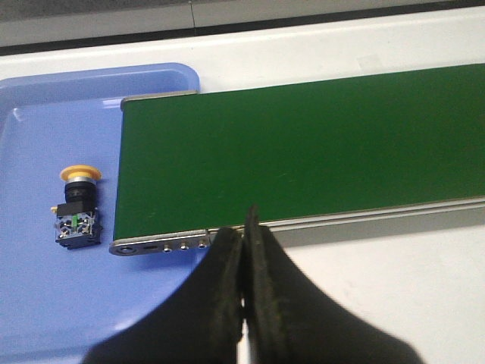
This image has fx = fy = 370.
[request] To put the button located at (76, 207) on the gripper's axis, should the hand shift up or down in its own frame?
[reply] Go down.
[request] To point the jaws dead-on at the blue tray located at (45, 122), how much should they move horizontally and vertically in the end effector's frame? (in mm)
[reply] Go 229 millimeters left and 36 millimeters down.
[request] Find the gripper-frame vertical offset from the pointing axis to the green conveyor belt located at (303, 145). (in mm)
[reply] Move 29 millimeters down.
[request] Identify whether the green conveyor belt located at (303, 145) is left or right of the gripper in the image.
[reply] That's right.
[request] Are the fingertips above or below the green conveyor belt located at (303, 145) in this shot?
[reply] The fingertips appear below the green conveyor belt located at (303, 145) in the shot.
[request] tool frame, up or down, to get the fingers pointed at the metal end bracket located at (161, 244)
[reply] Move the gripper down.
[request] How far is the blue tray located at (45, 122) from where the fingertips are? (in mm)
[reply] Roughly 415 millimeters.
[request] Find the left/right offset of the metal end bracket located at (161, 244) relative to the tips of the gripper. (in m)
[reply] That's 0.064 meters left.
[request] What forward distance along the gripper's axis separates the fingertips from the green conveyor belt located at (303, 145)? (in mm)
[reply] 227 millimeters forward.
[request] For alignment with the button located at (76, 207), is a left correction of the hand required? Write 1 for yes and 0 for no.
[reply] 1
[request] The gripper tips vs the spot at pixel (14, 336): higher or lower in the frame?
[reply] In the frame, the gripper tips appear higher than the spot at pixel (14, 336).
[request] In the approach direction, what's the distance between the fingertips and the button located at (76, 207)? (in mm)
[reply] 225 millimeters or so.
